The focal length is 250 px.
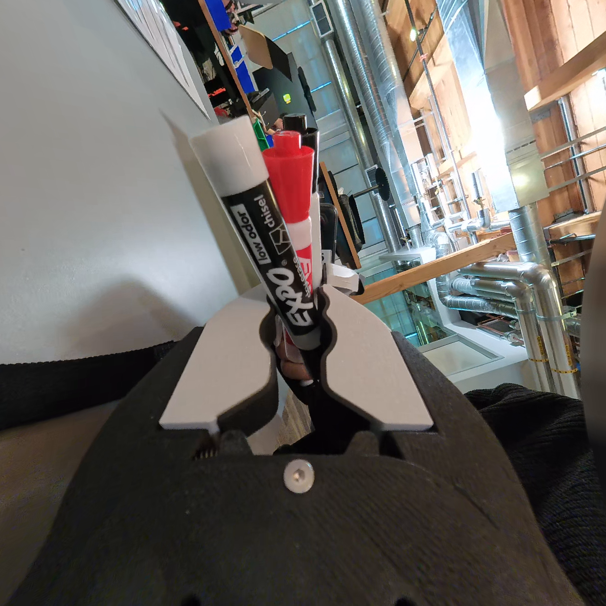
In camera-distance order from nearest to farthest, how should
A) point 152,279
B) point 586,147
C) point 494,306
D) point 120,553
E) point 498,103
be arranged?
point 120,553 < point 152,279 < point 498,103 < point 586,147 < point 494,306

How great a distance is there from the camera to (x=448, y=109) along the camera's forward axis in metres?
3.798

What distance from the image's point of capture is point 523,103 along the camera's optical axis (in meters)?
2.121

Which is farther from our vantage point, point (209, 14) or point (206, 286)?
point (209, 14)

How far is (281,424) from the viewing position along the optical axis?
30.6cm

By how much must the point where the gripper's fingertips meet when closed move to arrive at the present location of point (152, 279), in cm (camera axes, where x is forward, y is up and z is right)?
(3.4, 0.7, -10.4)

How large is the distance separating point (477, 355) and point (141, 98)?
4117mm

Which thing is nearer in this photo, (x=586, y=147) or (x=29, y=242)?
(x=29, y=242)

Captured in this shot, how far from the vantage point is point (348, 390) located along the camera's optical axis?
0.071 m

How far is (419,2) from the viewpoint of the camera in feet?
11.613

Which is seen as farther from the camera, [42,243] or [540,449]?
[540,449]

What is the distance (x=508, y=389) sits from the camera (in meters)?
0.359

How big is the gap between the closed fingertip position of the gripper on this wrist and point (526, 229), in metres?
3.125

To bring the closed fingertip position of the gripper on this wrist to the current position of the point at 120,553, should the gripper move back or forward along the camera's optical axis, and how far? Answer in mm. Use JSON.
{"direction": "back", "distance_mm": 104}

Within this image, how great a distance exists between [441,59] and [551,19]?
1.323 m

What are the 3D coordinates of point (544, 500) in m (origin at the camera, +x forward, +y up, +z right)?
(0.220, -0.171, 0.210)

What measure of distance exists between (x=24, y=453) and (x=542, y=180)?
3240 millimetres

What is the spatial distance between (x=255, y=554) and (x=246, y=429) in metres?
0.031

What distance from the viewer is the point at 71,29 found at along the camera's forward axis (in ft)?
0.645

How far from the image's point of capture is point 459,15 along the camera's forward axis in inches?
83.21

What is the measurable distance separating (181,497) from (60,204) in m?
0.159

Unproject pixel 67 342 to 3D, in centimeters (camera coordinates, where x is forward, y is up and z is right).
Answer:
(11.0, -1.7, -10.2)

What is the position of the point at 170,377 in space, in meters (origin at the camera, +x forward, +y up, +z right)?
(0.075, -0.022, -0.039)

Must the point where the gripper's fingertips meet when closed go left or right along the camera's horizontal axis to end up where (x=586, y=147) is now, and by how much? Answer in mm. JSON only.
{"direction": "right", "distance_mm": 2616}

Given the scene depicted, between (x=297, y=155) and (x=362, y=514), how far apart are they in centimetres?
10.3

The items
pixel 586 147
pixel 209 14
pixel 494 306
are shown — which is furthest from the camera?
pixel 494 306

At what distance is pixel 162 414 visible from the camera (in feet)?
0.214
